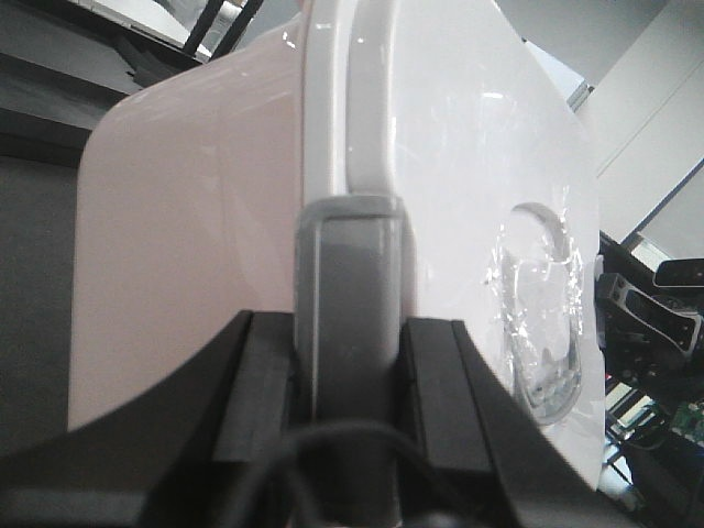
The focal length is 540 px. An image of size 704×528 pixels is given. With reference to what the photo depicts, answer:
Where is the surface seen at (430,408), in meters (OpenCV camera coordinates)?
(0.013, 0.025, 0.080)

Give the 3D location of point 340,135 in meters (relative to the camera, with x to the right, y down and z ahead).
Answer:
(0.000, -0.019, 0.101)

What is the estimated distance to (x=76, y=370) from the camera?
0.707 ft

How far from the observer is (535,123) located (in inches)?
8.22

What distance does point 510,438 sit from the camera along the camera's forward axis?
7.4 centimetres

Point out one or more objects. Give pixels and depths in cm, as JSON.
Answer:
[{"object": "big pale pinkish-white plastic bin", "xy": [187, 220], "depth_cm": 16.1}, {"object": "grey plastic clip", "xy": [349, 253], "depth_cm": 9.9}]

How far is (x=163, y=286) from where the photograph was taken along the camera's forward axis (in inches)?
6.67

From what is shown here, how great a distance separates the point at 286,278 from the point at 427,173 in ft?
0.15

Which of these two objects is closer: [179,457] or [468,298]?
[179,457]

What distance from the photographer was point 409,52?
11.3 cm

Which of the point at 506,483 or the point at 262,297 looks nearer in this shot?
the point at 506,483

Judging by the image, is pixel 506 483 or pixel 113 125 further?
pixel 113 125

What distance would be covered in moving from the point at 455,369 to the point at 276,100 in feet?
0.29

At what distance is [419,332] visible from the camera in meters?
0.10

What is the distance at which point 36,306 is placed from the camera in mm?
606

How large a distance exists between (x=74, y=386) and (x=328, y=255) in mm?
166

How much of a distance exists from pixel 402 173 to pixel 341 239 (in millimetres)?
19

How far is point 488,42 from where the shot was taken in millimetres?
168
